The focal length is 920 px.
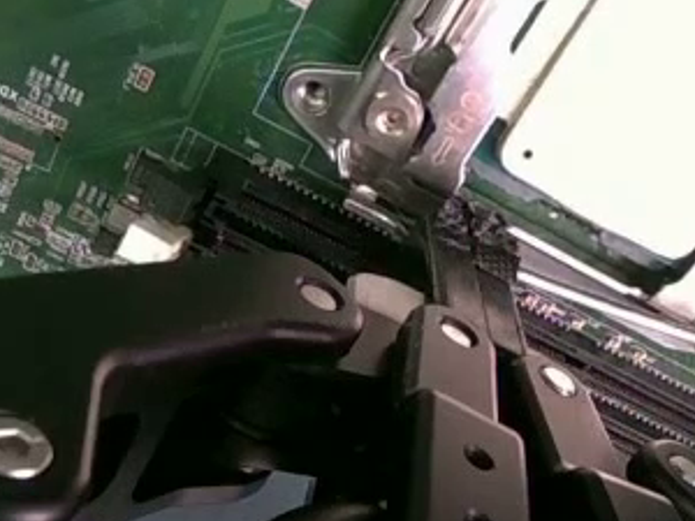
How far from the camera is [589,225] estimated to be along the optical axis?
155 mm

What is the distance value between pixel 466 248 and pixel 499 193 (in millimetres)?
15

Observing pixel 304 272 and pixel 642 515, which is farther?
pixel 304 272

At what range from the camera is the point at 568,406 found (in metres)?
0.12

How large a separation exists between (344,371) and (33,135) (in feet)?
0.26

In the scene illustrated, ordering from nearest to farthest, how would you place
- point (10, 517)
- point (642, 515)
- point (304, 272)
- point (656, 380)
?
1. point (10, 517)
2. point (642, 515)
3. point (304, 272)
4. point (656, 380)

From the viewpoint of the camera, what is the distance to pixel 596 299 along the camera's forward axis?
0.531ft

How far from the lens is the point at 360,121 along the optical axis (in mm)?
147

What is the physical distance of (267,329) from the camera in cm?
10.1

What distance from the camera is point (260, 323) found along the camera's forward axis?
3.97 inches

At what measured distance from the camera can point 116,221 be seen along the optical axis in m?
0.16

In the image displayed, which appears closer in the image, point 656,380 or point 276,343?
point 276,343

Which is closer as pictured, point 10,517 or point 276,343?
point 10,517

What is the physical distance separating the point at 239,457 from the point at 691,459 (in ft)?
0.20

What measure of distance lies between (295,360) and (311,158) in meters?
0.06

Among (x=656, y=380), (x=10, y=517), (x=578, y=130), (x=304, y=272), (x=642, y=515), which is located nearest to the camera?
(x=10, y=517)

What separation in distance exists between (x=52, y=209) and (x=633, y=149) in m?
0.10

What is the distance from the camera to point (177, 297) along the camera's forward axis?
0.321 feet

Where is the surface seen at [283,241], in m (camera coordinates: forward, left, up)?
(0.158, 0.011, 0.003)

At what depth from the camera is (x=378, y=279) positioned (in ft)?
0.44

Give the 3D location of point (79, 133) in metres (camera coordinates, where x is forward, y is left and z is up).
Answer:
(0.157, 0.045, 0.021)

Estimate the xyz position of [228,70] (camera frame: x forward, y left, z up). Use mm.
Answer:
(150, 19, 30)

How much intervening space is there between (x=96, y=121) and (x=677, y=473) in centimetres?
10.7
